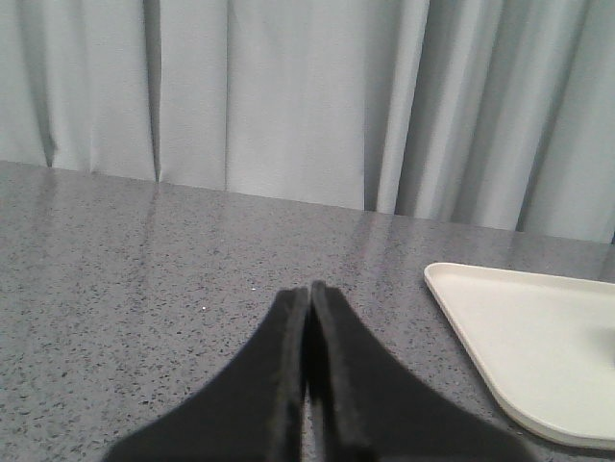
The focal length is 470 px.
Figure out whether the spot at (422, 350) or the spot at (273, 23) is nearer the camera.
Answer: The spot at (422, 350)
